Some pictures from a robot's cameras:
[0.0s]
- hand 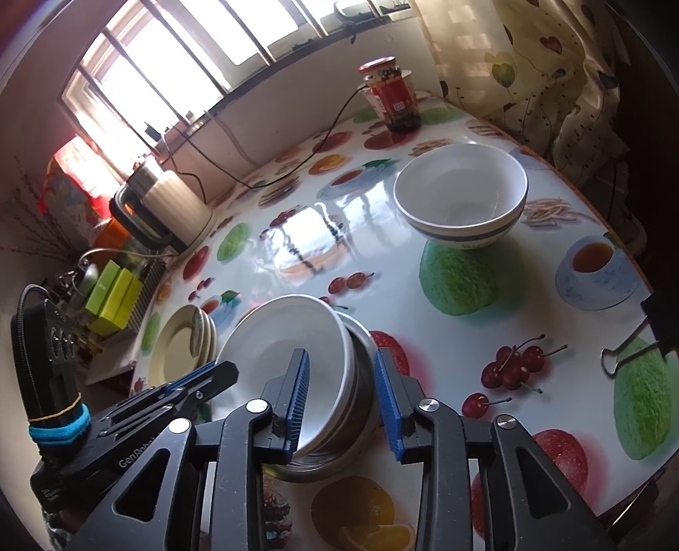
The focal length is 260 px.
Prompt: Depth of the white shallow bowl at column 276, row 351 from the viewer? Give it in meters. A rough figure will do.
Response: 0.18 m

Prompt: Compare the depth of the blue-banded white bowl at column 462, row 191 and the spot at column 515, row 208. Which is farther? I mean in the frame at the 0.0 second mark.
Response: the blue-banded white bowl at column 462, row 191

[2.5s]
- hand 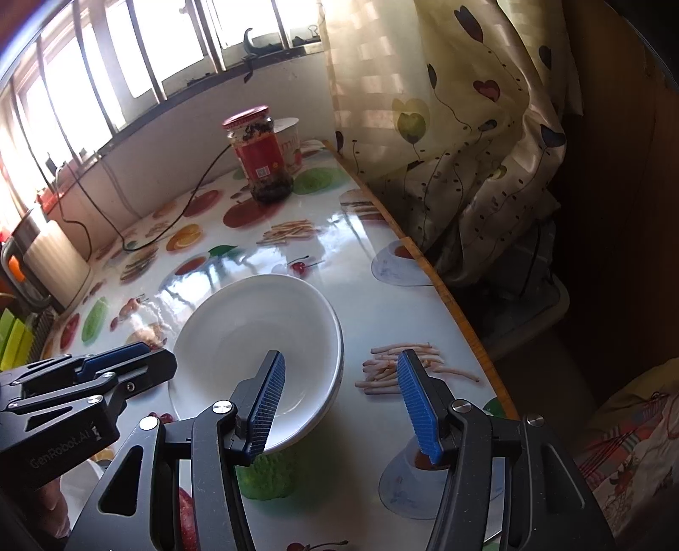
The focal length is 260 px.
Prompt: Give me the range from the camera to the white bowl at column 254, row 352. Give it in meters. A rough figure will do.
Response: 0.16 m

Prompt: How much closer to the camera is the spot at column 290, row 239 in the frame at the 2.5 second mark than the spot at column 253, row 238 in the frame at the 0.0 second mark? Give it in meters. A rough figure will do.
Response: 0.12 m

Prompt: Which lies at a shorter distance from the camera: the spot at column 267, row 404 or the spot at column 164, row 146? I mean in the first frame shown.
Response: the spot at column 267, row 404

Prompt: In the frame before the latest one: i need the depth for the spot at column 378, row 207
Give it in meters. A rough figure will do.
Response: 0.30 m

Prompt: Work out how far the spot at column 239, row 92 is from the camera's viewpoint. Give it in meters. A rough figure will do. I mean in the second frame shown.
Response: 0.38 m

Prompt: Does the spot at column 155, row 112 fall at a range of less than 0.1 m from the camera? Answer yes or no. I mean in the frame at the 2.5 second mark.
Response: no

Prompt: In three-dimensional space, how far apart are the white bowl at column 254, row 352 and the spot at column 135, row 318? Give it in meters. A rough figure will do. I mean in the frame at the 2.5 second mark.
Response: 0.23 m

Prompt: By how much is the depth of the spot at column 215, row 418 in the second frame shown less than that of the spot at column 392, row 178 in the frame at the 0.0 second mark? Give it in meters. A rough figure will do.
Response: 0.25 m

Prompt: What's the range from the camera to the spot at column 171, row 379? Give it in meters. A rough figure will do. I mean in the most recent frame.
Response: 0.13 m

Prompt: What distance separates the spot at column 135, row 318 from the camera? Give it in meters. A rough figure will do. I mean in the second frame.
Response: 0.26 m

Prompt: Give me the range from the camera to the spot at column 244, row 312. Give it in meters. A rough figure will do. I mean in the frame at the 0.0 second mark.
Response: 0.31 m

